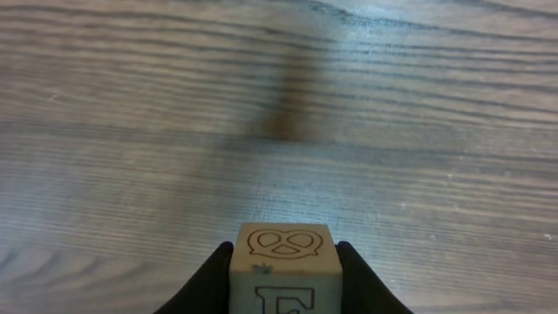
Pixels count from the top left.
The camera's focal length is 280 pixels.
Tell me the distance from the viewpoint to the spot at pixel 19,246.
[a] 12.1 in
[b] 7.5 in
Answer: b
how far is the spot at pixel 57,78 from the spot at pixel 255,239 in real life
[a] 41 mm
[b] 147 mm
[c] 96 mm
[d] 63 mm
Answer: b
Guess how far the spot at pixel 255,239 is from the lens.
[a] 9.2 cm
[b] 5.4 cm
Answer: a
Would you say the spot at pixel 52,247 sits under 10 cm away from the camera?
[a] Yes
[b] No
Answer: b
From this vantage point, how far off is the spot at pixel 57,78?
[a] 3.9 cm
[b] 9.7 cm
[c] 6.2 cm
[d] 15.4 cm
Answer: d
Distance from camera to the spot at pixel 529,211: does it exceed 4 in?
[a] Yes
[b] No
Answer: a
